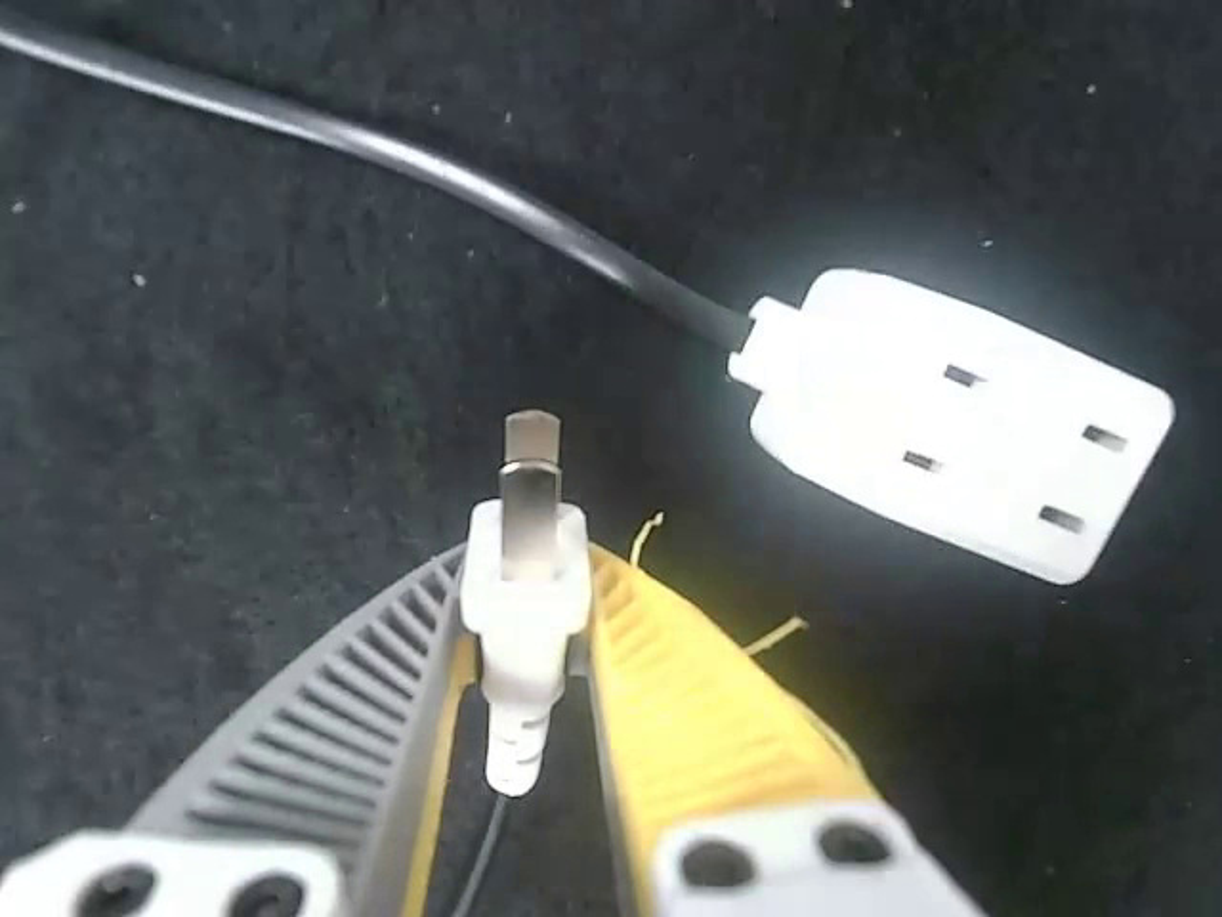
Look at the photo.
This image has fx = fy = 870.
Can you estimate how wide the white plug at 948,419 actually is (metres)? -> Roughly 0.030 meters
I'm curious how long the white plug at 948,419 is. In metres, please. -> Roughly 0.056 meters
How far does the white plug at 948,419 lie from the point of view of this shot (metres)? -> Roughly 0.119 meters
